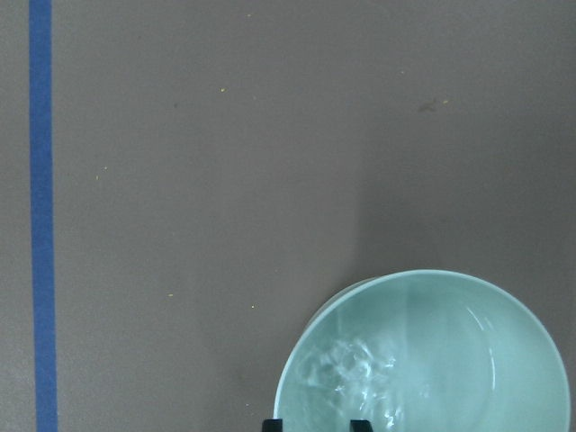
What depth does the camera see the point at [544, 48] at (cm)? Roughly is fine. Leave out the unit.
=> 21
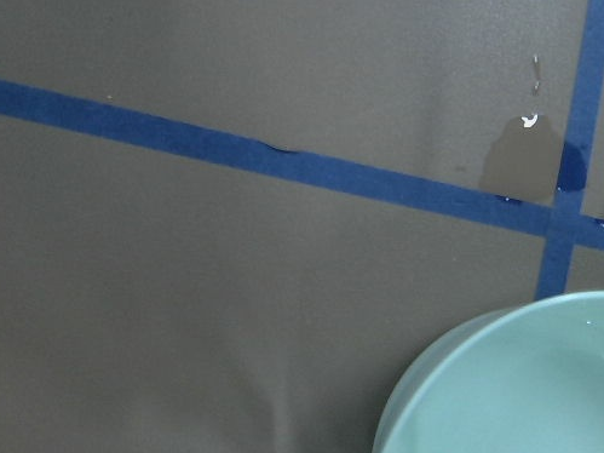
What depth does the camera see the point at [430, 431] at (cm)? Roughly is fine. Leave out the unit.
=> 17
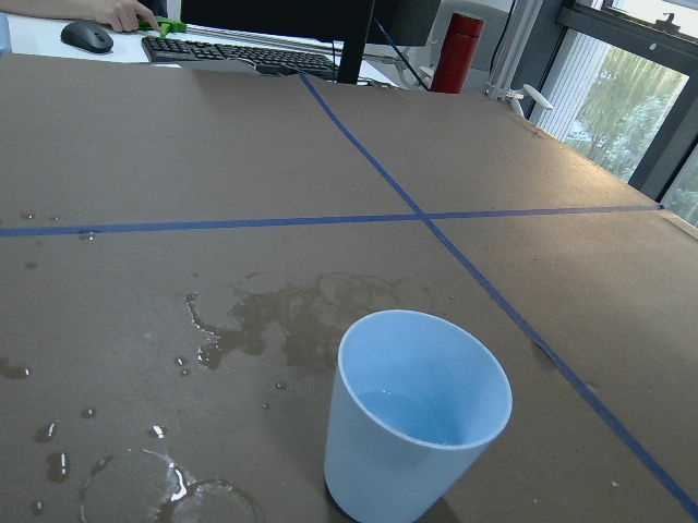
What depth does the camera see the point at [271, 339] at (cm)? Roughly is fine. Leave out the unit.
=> 33
